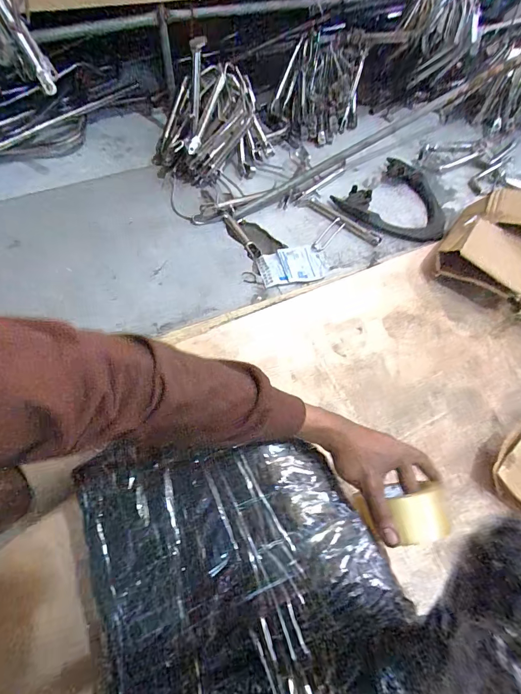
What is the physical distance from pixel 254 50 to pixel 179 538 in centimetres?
147.0

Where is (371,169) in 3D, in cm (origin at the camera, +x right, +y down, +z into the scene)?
(36.0, -57.8, 117.8)

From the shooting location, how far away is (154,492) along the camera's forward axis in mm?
411

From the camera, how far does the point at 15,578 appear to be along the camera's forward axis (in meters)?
0.539

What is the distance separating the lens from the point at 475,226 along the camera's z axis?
0.849 meters

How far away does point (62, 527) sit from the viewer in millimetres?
569

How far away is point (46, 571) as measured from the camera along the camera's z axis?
546 millimetres

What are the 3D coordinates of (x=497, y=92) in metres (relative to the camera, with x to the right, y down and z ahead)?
(0.805, -0.864, 1.227)

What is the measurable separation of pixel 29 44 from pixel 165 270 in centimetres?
50.9

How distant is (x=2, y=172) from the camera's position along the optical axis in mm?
1016

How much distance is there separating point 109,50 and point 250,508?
1275 millimetres

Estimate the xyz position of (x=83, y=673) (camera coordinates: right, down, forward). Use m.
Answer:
(-0.238, 0.441, 0.488)

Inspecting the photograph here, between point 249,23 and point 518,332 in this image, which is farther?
point 249,23

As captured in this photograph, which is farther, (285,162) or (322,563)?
(285,162)

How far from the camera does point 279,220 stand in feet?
3.308

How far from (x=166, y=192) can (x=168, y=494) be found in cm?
85.4

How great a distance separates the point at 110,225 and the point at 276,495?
0.839 m

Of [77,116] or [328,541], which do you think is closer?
[328,541]

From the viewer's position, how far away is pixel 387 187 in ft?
3.582

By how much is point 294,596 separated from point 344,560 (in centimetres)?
5.9

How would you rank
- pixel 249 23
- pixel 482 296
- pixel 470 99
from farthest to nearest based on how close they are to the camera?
pixel 470 99, pixel 249 23, pixel 482 296

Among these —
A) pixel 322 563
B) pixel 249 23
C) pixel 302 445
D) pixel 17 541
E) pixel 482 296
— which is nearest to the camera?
pixel 322 563

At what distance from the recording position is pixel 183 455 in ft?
1.347
